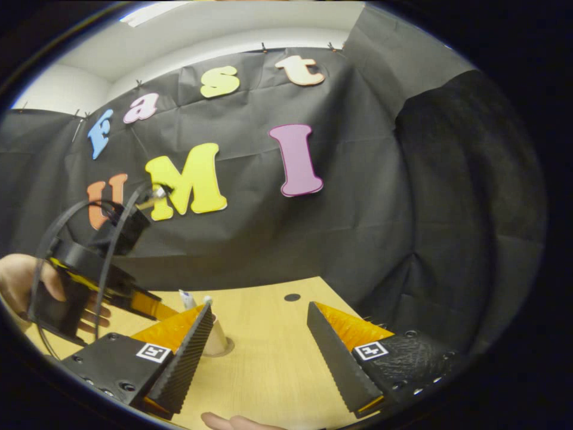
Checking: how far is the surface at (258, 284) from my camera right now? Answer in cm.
71.9 centimeters
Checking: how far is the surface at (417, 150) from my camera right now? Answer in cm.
54.6 centimeters
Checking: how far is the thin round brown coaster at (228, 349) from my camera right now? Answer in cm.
29.7 centimeters
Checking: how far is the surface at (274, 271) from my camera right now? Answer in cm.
71.6 centimeters
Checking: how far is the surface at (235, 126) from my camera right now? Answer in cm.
69.8 centimeters
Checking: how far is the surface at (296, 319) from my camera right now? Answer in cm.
41.6 centimeters
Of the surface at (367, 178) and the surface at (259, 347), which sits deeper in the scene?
the surface at (367, 178)
